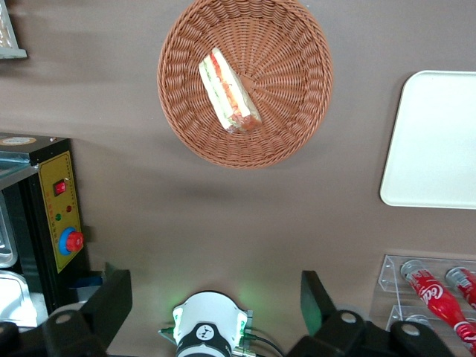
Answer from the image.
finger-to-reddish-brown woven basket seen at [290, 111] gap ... 17.0 in
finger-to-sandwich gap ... 13.5 in
